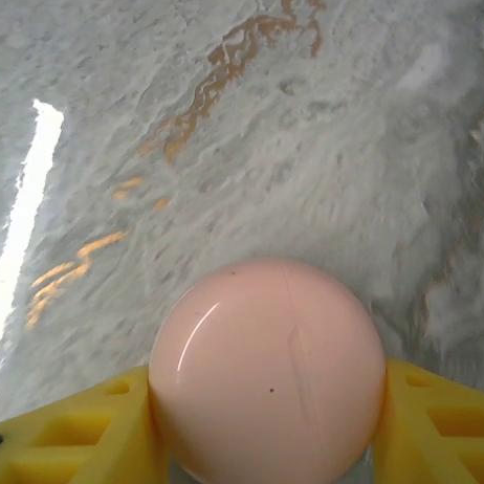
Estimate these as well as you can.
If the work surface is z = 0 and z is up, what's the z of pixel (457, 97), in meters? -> 0.000
